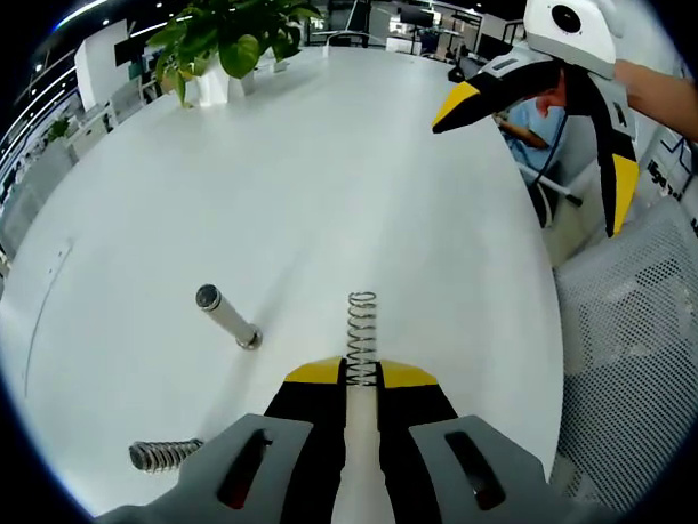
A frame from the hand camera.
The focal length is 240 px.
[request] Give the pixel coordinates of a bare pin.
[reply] (x=229, y=316)
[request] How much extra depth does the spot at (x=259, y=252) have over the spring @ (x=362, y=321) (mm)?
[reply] 25
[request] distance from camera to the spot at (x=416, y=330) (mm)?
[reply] 143
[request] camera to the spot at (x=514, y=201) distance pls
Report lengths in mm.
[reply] 228
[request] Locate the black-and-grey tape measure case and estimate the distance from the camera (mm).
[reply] not found
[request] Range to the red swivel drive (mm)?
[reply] not in the image
